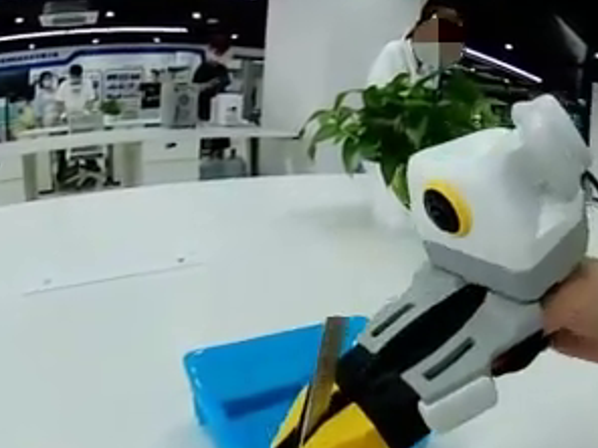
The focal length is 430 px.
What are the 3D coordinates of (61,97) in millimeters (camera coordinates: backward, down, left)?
(-4176, -1519, 2681)

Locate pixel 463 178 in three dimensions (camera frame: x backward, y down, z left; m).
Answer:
(-0.160, -0.019, -0.065)

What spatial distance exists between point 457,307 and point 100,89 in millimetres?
5524

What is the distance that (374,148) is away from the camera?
761 millimetres

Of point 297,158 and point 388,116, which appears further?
point 297,158

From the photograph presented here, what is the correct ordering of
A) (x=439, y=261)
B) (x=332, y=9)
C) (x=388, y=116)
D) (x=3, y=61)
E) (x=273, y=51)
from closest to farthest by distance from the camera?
1. (x=439, y=261)
2. (x=388, y=116)
3. (x=332, y=9)
4. (x=273, y=51)
5. (x=3, y=61)

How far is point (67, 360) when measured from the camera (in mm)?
348

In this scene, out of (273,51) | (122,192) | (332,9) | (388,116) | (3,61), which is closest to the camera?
(388,116)

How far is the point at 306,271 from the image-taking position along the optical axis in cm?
59.8

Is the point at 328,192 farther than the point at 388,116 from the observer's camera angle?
Yes

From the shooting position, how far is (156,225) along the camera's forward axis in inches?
30.34

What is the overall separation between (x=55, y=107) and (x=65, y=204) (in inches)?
164.76

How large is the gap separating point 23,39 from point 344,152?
544.1 centimetres

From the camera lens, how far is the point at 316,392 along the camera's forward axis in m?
0.18

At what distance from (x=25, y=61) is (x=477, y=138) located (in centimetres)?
583.0

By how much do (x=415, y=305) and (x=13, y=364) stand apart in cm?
36.7

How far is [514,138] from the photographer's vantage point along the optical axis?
15.7cm

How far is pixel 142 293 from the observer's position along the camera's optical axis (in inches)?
19.50

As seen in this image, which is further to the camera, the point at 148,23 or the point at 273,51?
the point at 148,23

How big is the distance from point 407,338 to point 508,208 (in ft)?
0.26

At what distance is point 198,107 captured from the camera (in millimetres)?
3460

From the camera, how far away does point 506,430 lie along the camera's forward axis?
29.4 centimetres

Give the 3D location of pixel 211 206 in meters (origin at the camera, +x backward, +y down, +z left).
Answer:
(-0.905, -0.039, 0.189)
